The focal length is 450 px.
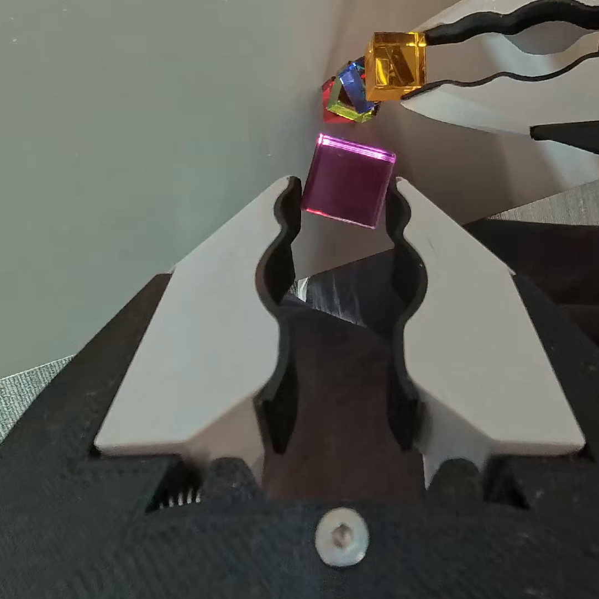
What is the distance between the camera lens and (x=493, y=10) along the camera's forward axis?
0.528 ft

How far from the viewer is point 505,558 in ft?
0.167

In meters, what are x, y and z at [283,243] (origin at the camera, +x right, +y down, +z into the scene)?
(-0.003, -0.015, 0.106)

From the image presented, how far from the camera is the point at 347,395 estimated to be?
308mm

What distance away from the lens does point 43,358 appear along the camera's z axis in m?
0.278

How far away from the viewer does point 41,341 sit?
10.83 inches

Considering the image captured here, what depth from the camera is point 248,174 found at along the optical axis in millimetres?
277

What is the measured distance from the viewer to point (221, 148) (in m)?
0.270

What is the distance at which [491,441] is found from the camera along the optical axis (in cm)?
6.5

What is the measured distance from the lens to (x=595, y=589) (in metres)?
0.048
